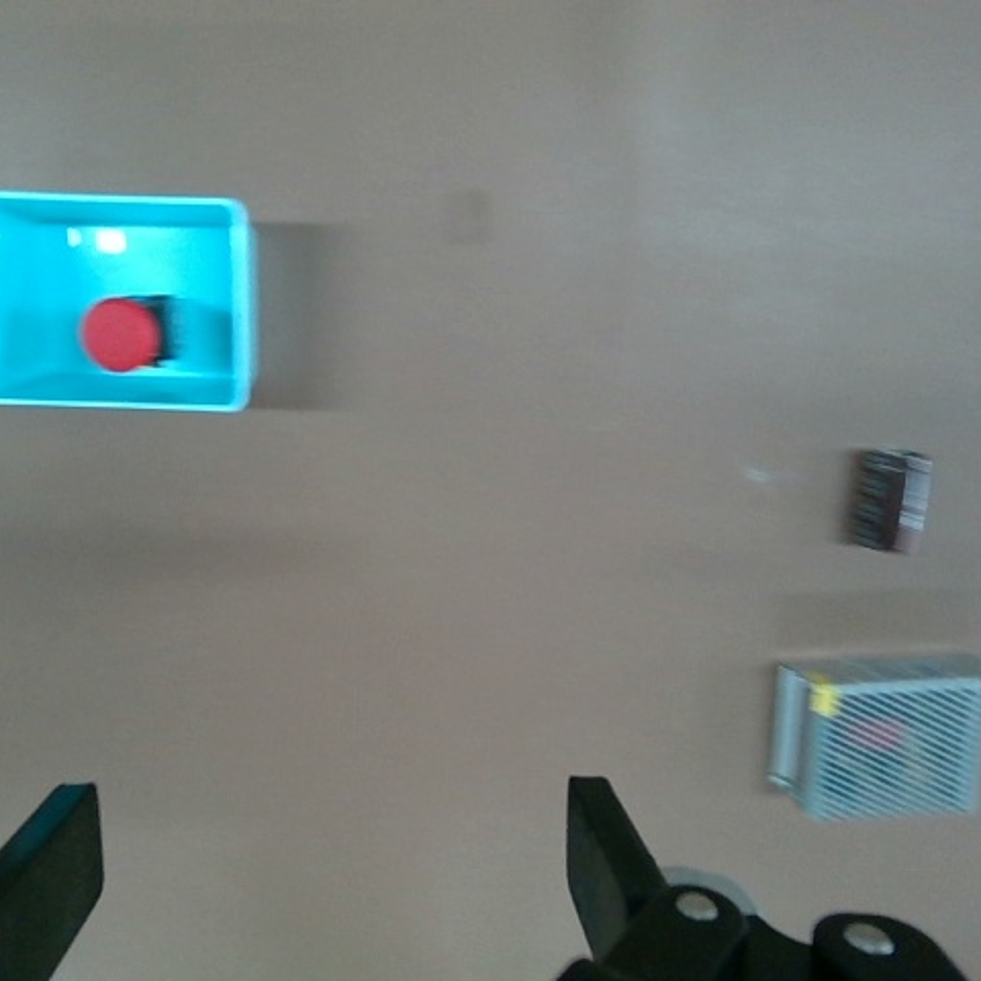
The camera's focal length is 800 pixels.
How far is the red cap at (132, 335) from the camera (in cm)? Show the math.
Physical span ≈ 4.0 cm
Edges: (82, 335), (160, 335)
Span in the image = 160 − 82 = 78 px
Distance = focal length × physical span ÷ span in the image = 800 × 4.0 ÷ 78 = 41.0 cm
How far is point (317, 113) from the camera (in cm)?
45.3
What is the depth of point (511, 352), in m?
0.487
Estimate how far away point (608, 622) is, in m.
0.533
